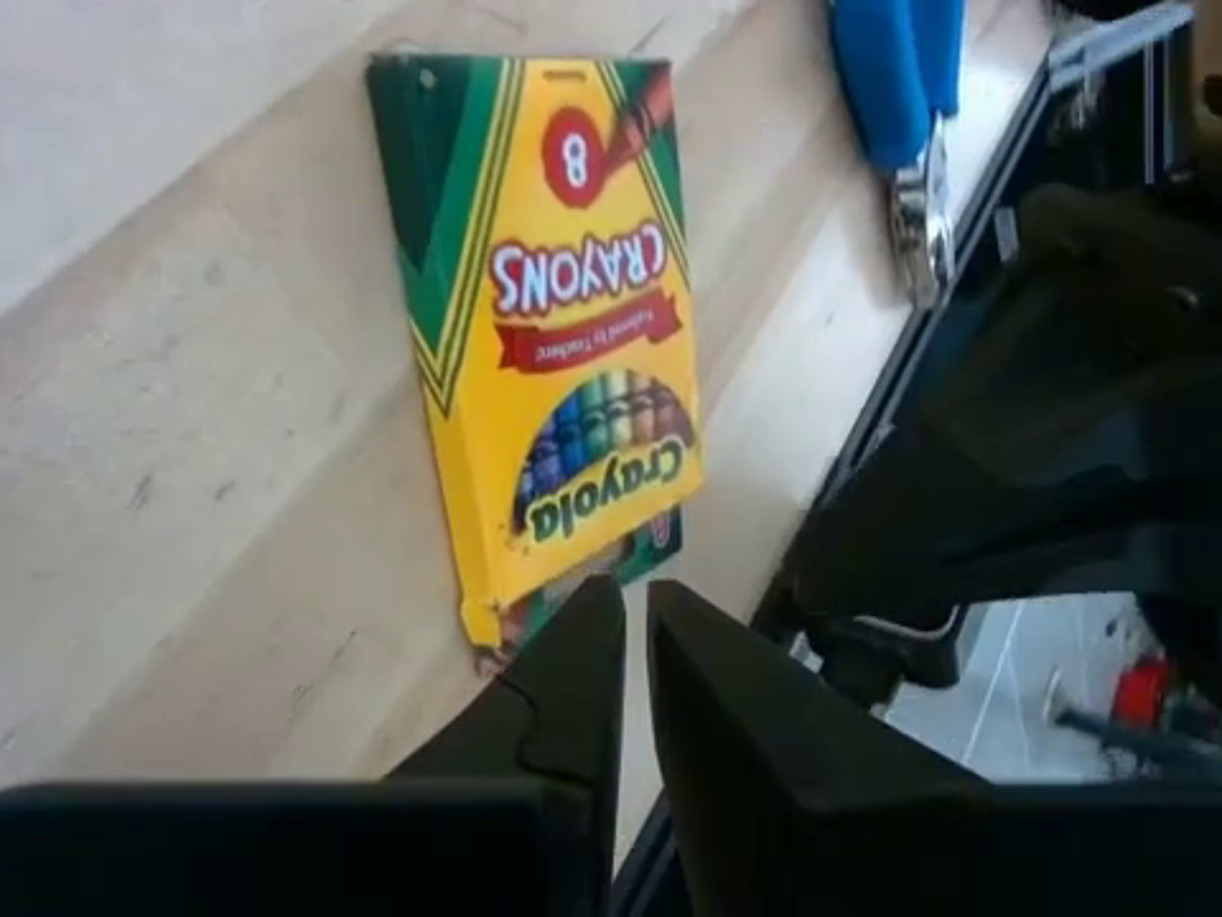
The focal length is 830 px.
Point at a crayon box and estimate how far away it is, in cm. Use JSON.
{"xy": [528, 143], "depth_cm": 14.8}
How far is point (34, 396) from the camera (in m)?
0.102
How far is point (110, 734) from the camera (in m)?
0.114
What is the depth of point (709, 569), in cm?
22.8
